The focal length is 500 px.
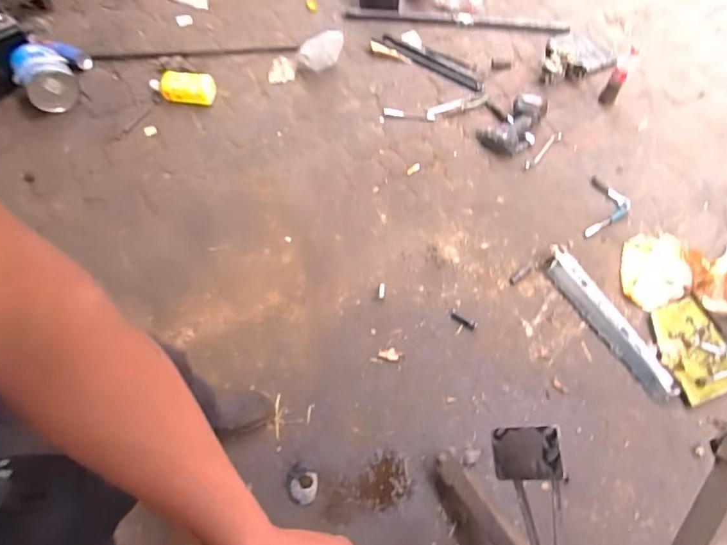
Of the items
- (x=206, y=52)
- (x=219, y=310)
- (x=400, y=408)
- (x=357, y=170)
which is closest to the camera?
(x=400, y=408)

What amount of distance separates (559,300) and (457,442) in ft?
1.596

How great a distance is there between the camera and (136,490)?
1.248 ft

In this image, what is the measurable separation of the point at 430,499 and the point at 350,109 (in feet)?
4.264

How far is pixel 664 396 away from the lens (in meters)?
1.211

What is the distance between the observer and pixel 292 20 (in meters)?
2.113

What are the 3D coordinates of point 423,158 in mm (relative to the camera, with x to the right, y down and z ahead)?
(205, -385, 1690)

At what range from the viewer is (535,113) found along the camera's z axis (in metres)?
1.660

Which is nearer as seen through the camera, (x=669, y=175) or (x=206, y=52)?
(x=669, y=175)

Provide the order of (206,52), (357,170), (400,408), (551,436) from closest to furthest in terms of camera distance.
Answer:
1. (551,436)
2. (400,408)
3. (357,170)
4. (206,52)

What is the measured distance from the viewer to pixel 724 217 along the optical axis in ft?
4.829

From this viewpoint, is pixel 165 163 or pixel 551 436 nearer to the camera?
pixel 551 436

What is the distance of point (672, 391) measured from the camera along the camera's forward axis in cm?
121.6

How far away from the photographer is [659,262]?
1.380 metres

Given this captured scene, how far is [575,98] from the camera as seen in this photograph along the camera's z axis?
5.774 feet

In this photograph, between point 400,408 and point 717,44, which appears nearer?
point 400,408

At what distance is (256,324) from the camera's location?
1.424 meters

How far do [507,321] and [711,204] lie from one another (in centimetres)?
76.5

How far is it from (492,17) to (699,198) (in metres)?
1.059

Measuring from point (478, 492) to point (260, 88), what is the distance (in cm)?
156.3

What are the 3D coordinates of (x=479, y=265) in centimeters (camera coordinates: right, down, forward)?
(34.4, -1.9, 147.0)

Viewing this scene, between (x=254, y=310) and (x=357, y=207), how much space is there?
46.2cm

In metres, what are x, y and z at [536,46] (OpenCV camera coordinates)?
(0.642, -0.837, 1.832)
